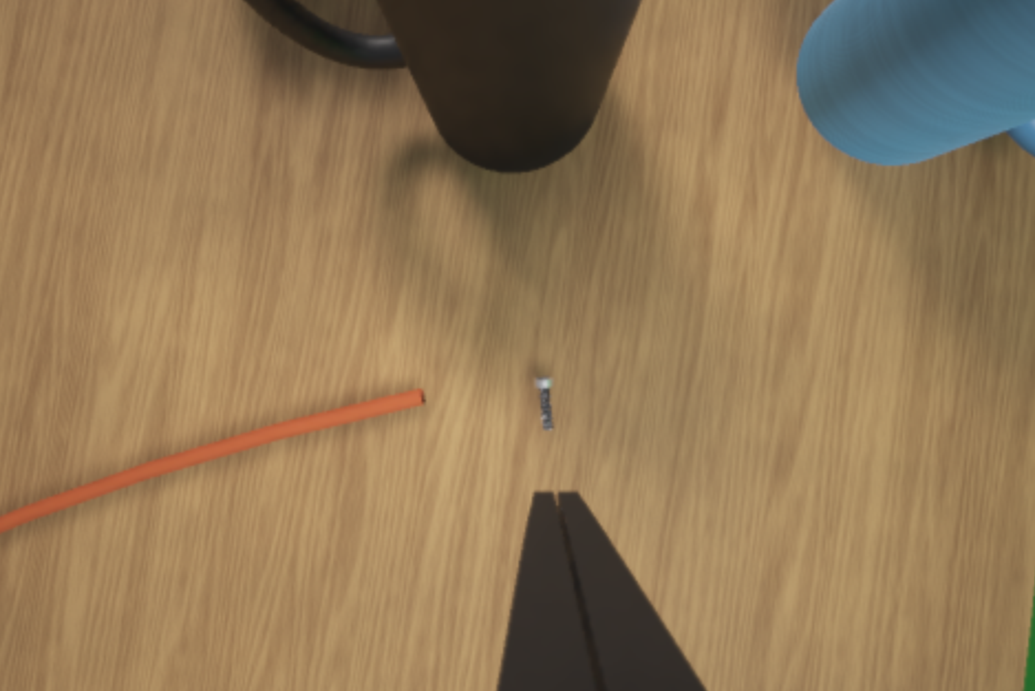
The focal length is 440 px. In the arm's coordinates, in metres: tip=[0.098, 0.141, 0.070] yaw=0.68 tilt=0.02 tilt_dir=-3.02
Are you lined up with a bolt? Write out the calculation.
Bolt: pixel (546, 402)
Spot straight below the gripper: (547, 458)
Offset right in the image ≈ -0.001 m
Offset up in the image ≈ 0.021 m
Image right, in the arm's axes = (cos(yaw), sin(yaw)) = (cos(0.68), sin(0.68)) = (0.778, 0.629)
Image up, in the arm's axes = (-sin(yaw), cos(yaw)) = (-0.629, 0.778)
Move = offset right × image right + offset up × image up = -0.001 × (0.778, 0.629) + 0.021 × (-0.629, 0.778) = (-0.014, 0.016) m
Goal = tip + move = (0.098, 0.141) + (-0.014, 0.016) = (0.084, 0.157) m
Distance to move = √((-0.014)² + 0.016²) = 0.021 m
Lined up (within 0.02 m)? 0.021 ≥ 0.02, so no
